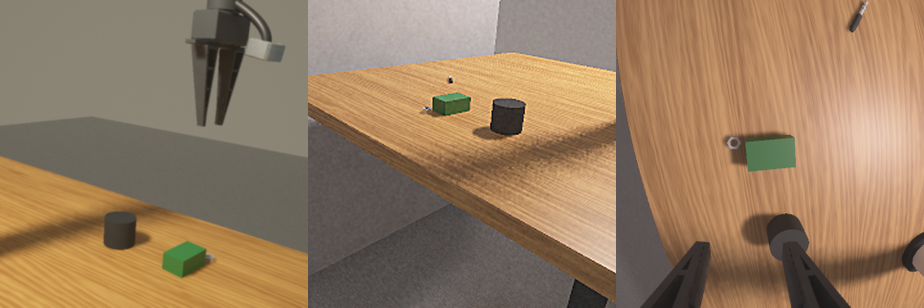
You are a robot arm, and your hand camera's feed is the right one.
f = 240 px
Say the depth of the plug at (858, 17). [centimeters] 29.7 cm
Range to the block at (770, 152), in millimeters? 306 mm
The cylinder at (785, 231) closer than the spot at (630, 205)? yes
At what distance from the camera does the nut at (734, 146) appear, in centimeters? 31.8 cm
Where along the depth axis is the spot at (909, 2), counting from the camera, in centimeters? 30.8 cm
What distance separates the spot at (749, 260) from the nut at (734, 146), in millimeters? 194 mm
